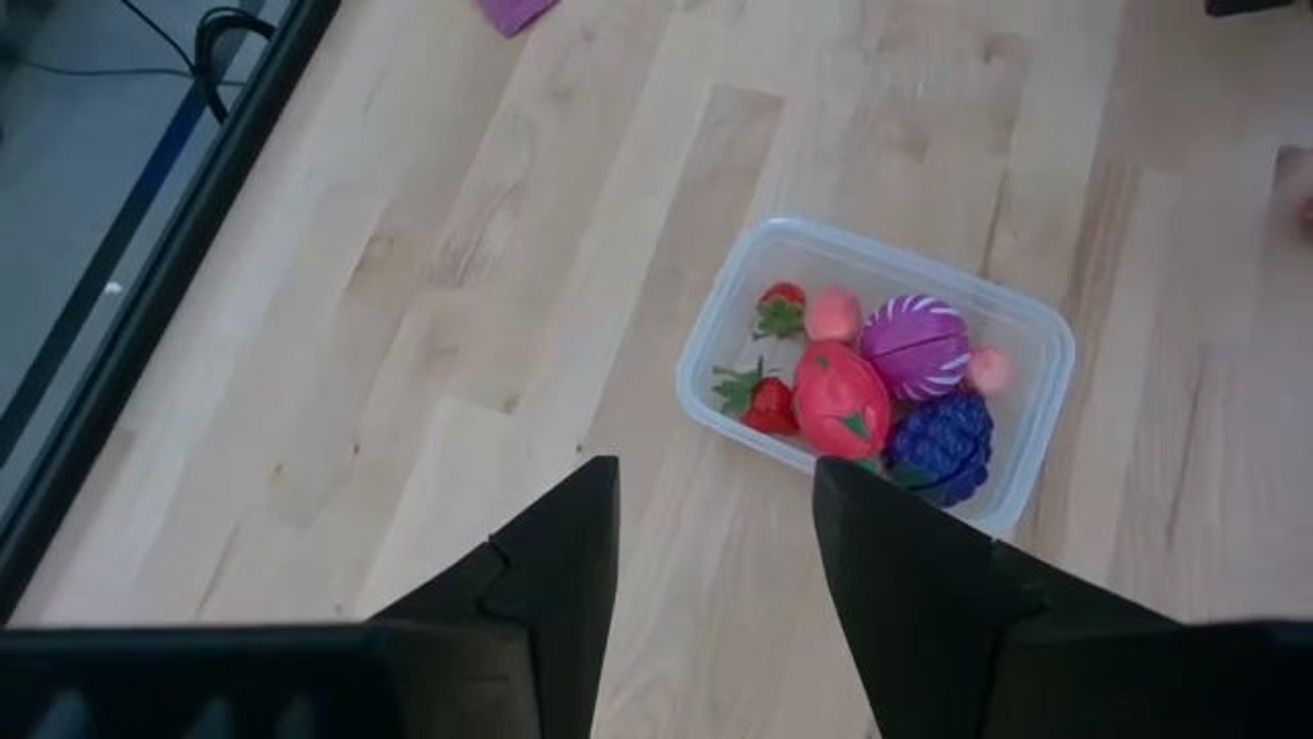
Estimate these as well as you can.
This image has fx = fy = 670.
Q: Is the striped purple-pink ball @ (913, 341) less than 3.5 inches in width?
(A) No (B) Yes
A: B
Q: To be horizontally centred in the wrist-camera photo, does the striped purple-pink ball @ (913, 341) need to move right or left?
(A) left (B) right
A: A
Q: Relative to the larger red fruit @ (842, 397), how far left/right, up/down and forward/back is the small red strawberry @ (782, 304), using the camera's directions?
(A) left: 1 inch, up: 2 inches and forward: 2 inches (B) left: 1 inch, down: 2 inches and forward: 2 inches
A: A
